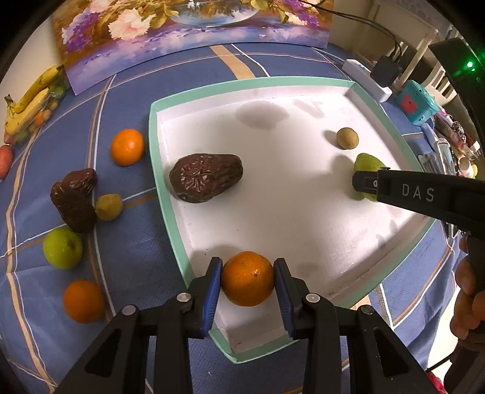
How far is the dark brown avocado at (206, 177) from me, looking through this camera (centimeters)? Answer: 12.5 centimeters
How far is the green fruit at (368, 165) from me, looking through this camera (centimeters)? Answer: 14.2 centimeters
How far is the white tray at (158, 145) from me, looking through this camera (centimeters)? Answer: 14.0 centimeters
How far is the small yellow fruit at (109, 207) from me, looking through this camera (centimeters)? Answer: 12.3 centimeters
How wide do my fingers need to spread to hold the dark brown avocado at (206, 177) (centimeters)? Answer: 3.4 centimeters
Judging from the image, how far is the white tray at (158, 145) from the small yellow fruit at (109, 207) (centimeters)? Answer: 6.7 centimeters
